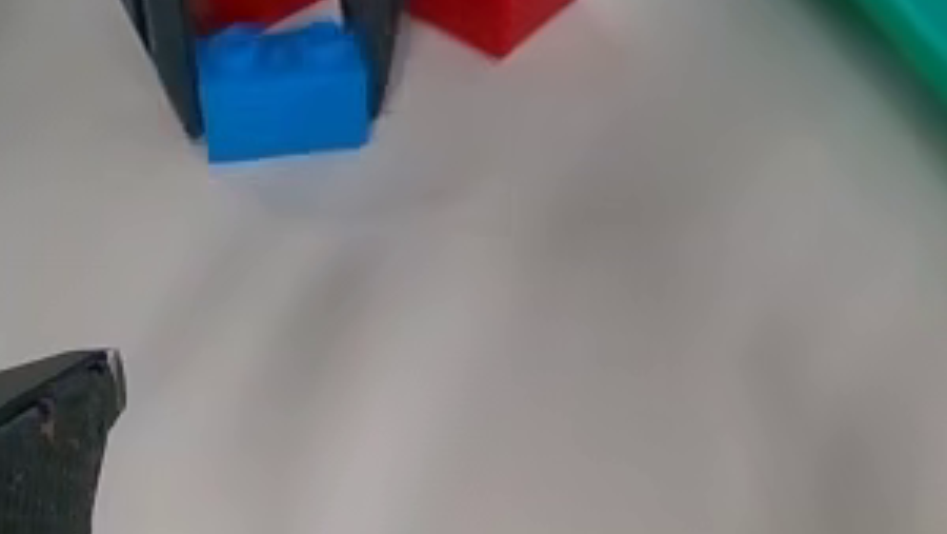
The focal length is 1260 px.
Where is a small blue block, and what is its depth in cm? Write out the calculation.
Location: (291, 90)
Edge pixels: (204, 97), (367, 79)
Size in the image = sqrt((367 - 204)^2 + (97 - 79)^2) = 164 px
Actual size: about 3.0 cm
Depth = focal length * actual size / size in the image = 1260 * 3.0 / 164 = 23.0 cm
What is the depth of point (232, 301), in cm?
21.8
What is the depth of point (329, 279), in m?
0.22
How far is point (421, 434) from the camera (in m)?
0.20
